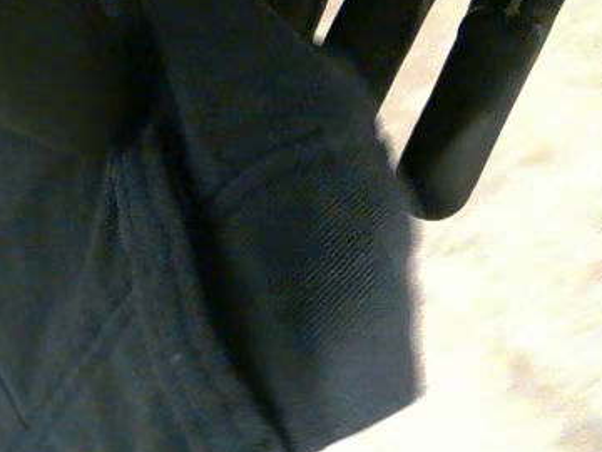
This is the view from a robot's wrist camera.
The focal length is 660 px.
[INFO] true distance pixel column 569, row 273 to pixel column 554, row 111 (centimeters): 13
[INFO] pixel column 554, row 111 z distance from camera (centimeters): 56
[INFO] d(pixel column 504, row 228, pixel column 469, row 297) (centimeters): 7
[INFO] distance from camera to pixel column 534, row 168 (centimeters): 56
